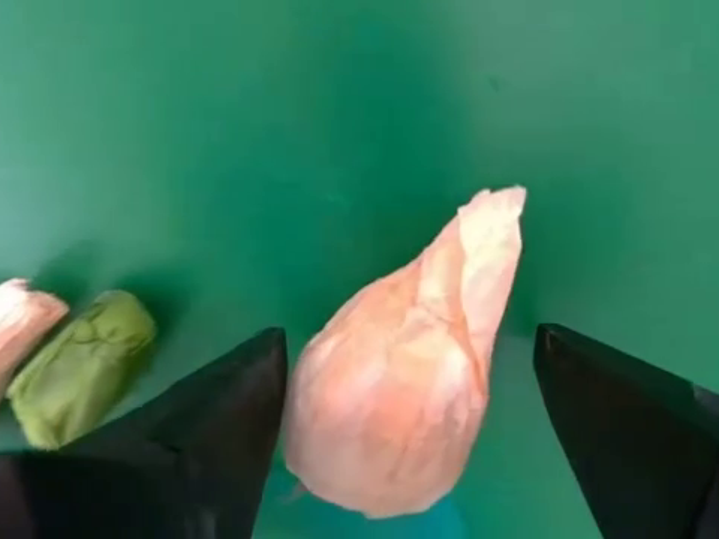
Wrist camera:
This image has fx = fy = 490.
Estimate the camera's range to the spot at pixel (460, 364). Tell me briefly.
Roughly 0.09 m from the viewpoint.
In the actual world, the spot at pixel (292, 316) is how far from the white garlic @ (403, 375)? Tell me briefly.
Straight line: 0.04 m.
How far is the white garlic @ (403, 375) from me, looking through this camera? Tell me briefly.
Roughly 0.09 m.
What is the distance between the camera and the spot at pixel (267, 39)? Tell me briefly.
0.09 m or so.
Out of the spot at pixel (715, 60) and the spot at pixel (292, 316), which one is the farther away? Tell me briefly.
The spot at pixel (292, 316).
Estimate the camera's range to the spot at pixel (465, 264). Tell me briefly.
The spot at pixel (465, 264) sits about 0.09 m away.
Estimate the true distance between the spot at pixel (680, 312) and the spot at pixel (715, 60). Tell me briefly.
Approximately 0.05 m.
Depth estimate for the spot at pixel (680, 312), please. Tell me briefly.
That's 0.11 m.
